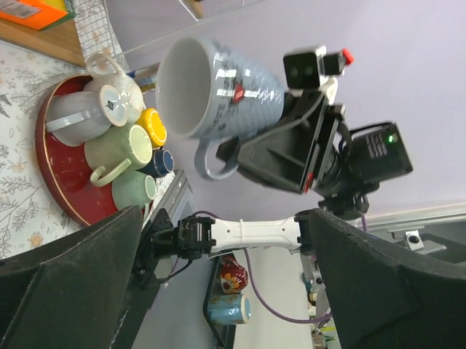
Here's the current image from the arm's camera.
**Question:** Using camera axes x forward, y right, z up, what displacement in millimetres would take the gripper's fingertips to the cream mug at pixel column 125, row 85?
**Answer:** [350, -177, 179]

